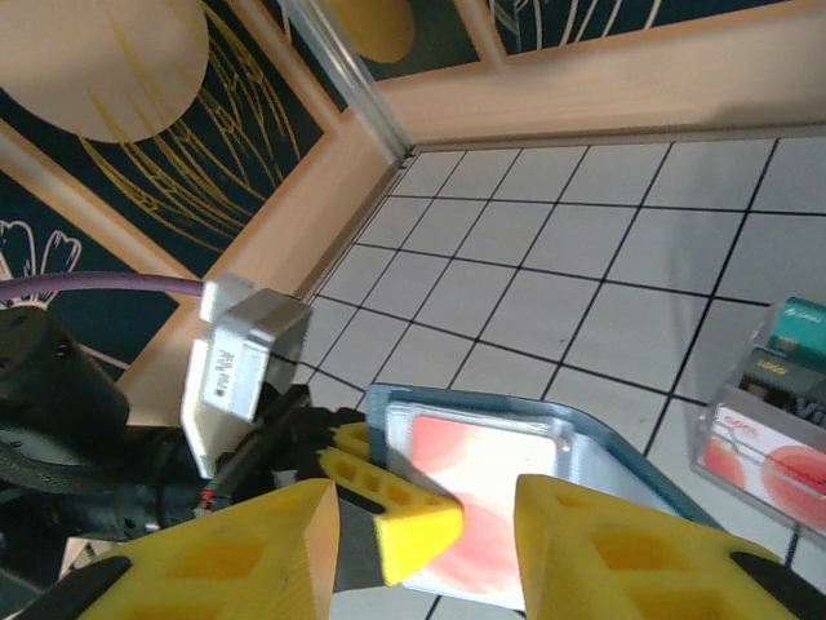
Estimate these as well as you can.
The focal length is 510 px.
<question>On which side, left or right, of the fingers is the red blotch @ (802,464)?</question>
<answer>right</answer>
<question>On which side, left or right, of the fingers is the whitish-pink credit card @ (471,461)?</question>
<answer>right</answer>
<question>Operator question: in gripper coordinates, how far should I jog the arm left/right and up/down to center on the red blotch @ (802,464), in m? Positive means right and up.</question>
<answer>[0.229, -0.141]</answer>
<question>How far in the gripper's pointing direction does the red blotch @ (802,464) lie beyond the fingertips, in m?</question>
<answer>0.162</answer>
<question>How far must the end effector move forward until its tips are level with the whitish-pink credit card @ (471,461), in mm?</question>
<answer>84</answer>
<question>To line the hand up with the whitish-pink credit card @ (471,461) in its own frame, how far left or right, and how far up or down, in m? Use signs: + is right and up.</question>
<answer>[0.021, -0.067]</answer>
